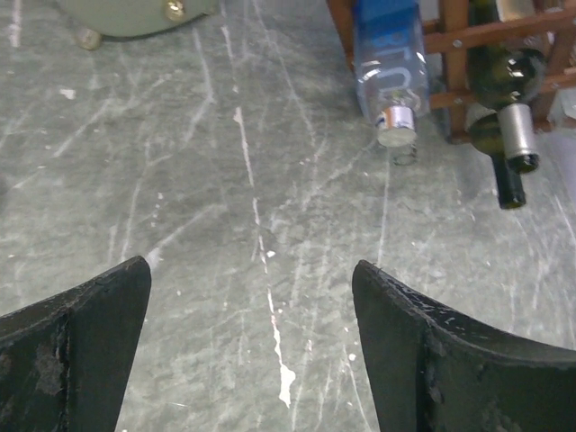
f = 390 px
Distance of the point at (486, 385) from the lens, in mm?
60 millimetres

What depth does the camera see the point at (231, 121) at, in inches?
17.5 inches

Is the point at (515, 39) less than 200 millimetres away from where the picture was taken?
No

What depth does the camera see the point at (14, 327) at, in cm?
7.6 centimetres

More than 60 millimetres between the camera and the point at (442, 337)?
Yes

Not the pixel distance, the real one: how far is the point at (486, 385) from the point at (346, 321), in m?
0.384 metres

